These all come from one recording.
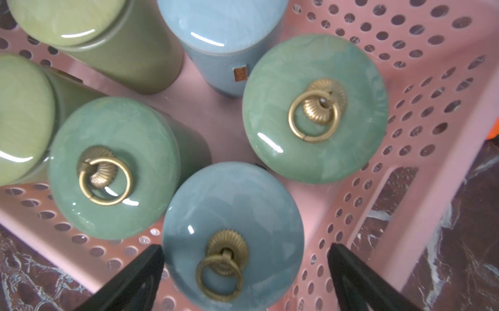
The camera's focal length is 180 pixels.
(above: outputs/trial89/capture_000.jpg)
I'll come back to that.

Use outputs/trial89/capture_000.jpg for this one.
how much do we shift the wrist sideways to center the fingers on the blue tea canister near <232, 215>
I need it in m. left: 0.007
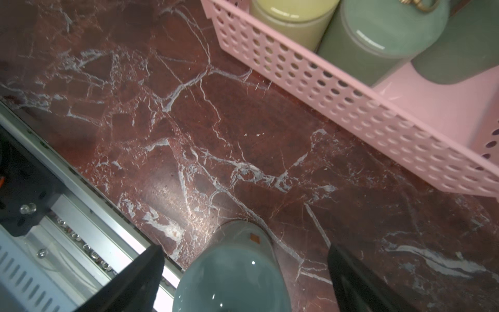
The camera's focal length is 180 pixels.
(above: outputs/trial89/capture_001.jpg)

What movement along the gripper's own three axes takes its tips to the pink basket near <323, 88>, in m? right: 0.075, then up: 0.064, then forward: 0.115
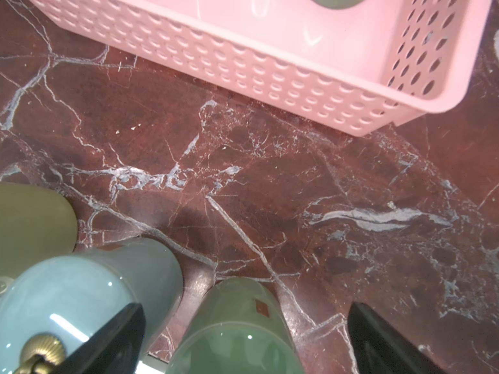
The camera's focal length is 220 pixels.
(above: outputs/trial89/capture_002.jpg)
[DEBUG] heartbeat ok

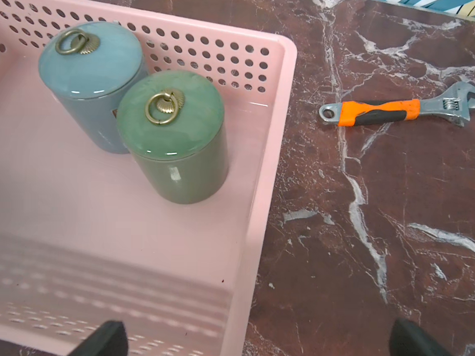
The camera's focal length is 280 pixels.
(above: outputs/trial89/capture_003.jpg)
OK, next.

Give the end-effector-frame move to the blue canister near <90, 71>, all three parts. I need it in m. left: 0.131, then up: 0.058, then forward: 0.164
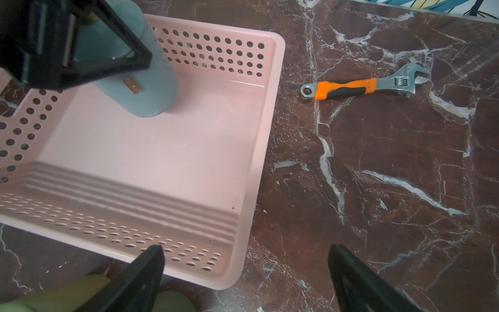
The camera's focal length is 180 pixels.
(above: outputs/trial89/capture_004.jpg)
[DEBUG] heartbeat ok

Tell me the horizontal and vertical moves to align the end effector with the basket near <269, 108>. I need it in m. right: 0.024, then up: 0.045
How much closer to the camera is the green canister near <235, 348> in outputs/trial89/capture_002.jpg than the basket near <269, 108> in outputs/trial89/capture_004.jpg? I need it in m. 0.072
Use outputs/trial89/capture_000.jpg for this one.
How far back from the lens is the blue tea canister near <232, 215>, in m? 0.090
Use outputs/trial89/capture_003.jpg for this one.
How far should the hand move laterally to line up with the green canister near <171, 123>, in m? left: 0.062
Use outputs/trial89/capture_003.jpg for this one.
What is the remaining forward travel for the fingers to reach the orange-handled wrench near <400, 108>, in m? 0.254
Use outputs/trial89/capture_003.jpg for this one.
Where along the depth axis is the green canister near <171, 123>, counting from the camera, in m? 0.198
